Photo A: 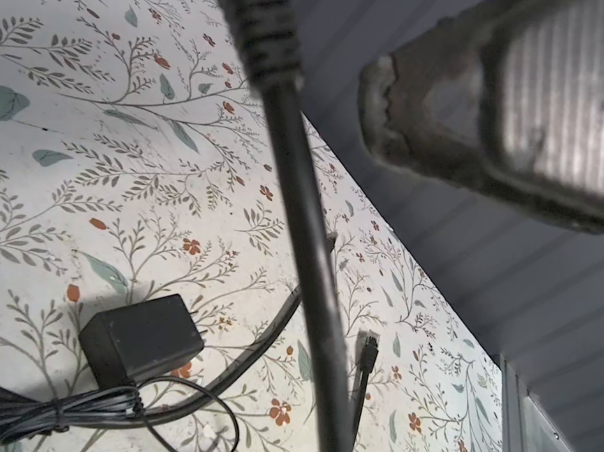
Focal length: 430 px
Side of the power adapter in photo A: left.
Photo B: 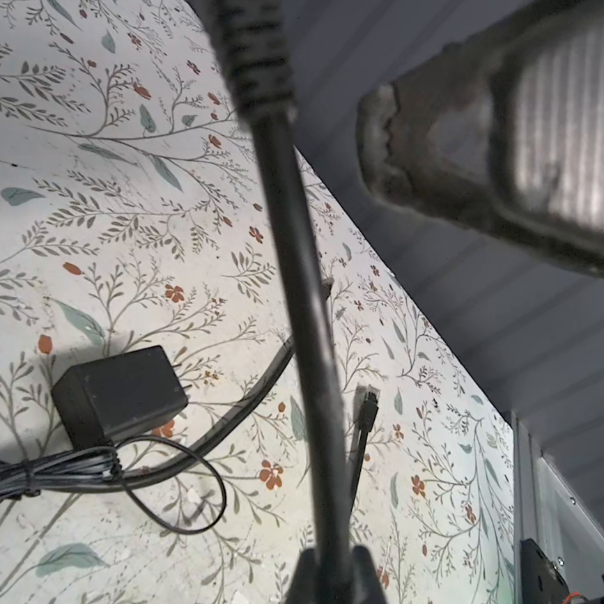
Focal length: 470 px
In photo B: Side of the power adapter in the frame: left.
